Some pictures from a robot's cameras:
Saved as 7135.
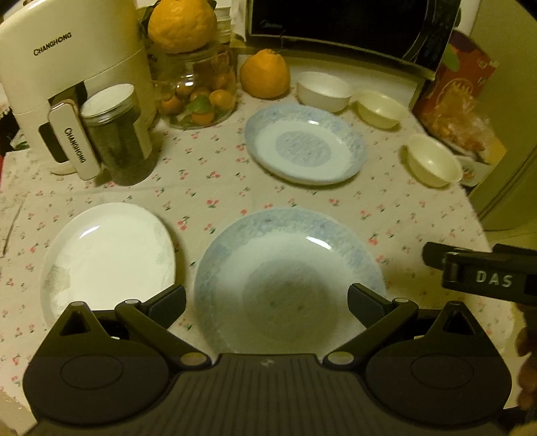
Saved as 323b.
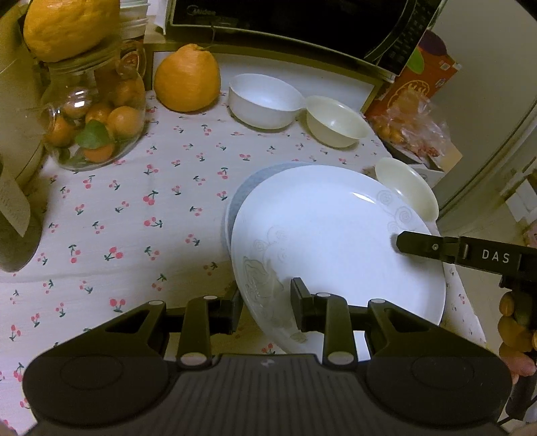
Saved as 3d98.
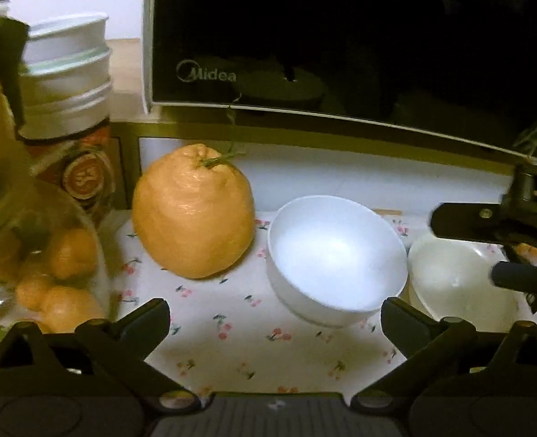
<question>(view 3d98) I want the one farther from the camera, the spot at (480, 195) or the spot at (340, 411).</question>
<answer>the spot at (480, 195)</answer>
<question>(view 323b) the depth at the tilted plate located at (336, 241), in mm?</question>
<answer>202 mm</answer>
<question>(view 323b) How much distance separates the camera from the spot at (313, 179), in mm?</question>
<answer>207 mm</answer>
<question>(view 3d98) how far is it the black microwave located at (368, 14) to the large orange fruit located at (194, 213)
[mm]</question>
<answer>171 mm</answer>
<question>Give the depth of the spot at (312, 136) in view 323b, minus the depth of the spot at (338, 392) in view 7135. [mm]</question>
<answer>320 mm</answer>
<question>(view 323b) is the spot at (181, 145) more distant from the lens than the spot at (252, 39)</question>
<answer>no</answer>
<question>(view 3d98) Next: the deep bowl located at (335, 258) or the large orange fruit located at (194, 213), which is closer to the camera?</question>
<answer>the large orange fruit</answer>
